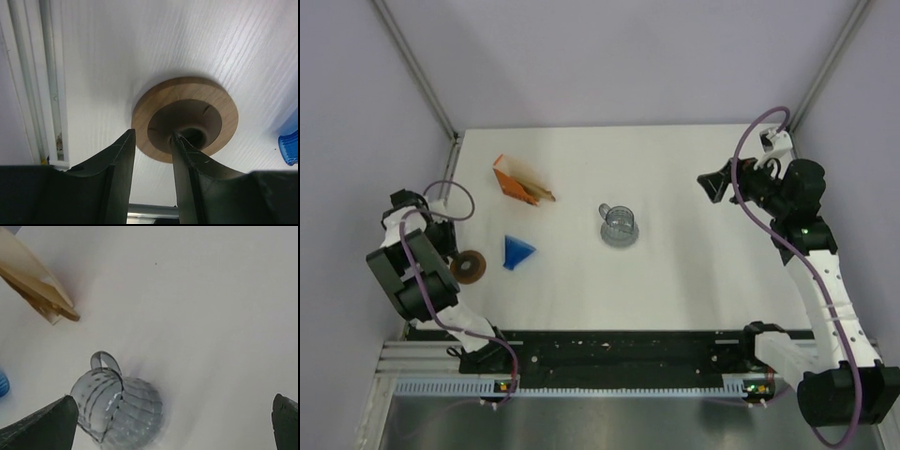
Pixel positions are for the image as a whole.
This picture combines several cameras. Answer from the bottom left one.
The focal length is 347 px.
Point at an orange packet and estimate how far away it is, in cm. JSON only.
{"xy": [29, 275], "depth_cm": 59.6}
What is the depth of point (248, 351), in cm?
47.2
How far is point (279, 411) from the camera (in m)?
0.139
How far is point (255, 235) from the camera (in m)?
0.563
